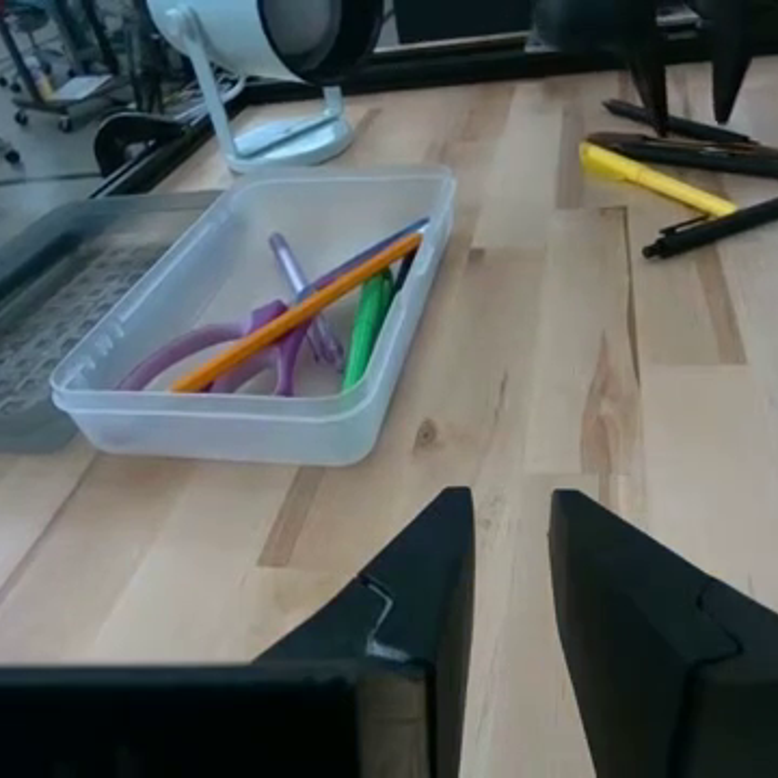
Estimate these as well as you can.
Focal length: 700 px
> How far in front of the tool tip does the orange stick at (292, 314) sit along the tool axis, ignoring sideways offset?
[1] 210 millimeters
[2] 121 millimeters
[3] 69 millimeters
1
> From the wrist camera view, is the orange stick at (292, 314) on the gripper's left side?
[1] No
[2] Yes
2
